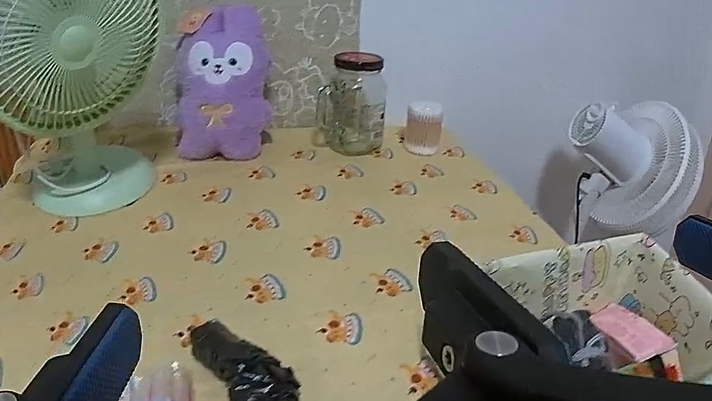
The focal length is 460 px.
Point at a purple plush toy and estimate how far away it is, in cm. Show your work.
Position in the image: (223, 92)
Opposite edges: (179, 82), (265, 83)
Size in pixels = sqrt((265 - 179)**2 + (83 - 82)**2) = 86 px
Physical size ~ 12.4 cm
Depth = focal length * physical size / size in pixels = 460 * 12.4 / 86 = 66.3 cm
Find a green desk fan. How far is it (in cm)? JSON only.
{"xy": [69, 62], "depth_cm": 38.5}
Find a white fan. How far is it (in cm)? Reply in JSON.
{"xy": [643, 167], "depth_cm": 68.7}
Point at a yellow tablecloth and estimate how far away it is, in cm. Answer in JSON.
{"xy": [308, 212], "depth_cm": 53.1}
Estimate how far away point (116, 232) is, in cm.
47.6
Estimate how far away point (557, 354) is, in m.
0.065
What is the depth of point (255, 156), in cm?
65.4
